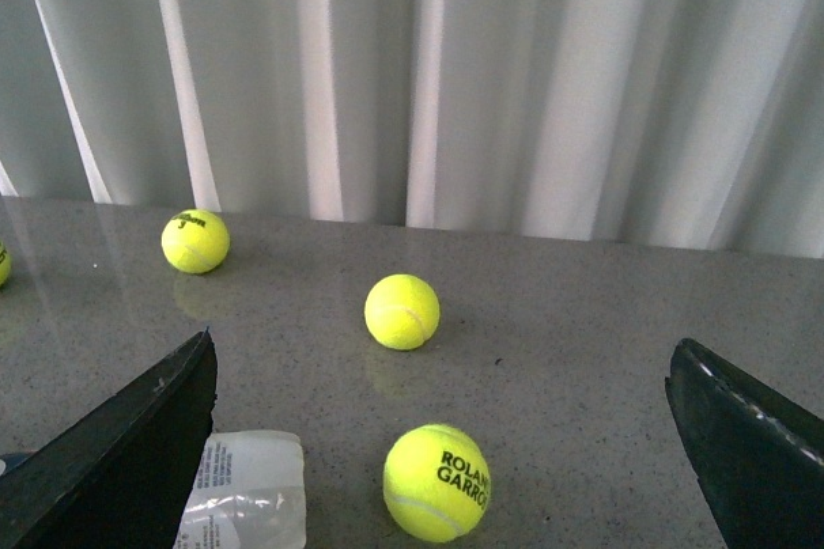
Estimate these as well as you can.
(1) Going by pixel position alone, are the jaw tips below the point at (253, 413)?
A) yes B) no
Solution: B
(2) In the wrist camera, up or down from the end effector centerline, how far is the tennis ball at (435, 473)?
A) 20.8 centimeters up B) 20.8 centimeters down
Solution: B
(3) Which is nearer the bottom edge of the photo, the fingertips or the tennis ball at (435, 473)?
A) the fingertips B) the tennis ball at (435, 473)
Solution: B
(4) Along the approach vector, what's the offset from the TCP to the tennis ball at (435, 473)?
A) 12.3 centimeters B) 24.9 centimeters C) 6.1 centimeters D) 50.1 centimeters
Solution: A
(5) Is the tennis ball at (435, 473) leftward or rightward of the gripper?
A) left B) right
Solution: B
